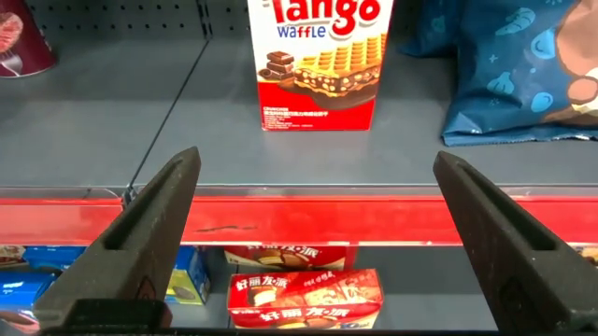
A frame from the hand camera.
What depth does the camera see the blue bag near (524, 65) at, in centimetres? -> Estimated at 22.8 cm.
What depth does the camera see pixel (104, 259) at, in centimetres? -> Estimated at 7.2 cm.
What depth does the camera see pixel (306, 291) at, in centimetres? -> Estimated at 48.7 cm.
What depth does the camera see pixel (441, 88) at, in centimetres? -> Estimated at 33.9 cm.
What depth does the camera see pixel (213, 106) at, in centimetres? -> Estimated at 32.2 cm.
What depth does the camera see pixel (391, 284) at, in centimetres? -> Estimated at 61.5 cm.
